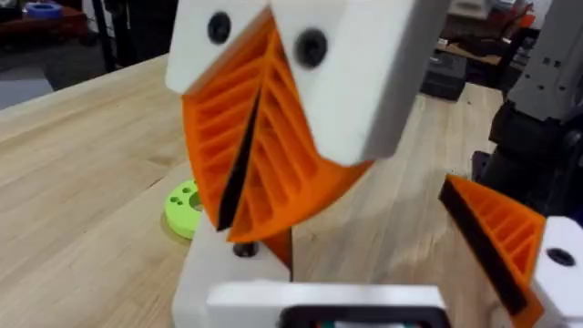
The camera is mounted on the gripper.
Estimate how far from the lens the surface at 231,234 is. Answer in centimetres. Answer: 14.3 centimetres
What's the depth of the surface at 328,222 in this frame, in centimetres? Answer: 40.4 centimetres
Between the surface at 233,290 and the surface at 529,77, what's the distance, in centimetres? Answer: 46.2 centimetres
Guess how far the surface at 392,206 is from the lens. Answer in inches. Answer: 17.4 inches
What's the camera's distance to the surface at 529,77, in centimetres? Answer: 40.1 centimetres
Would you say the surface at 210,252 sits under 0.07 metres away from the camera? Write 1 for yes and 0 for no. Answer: 0
